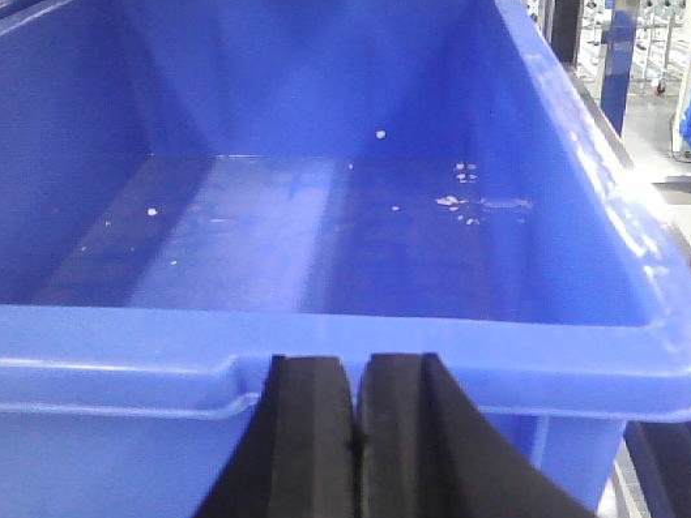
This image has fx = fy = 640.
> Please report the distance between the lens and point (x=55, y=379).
About 148 millimetres
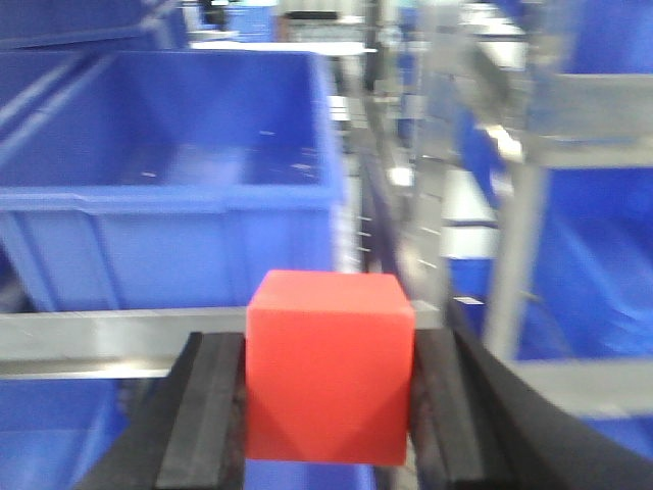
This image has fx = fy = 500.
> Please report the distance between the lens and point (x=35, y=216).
About 482 millimetres
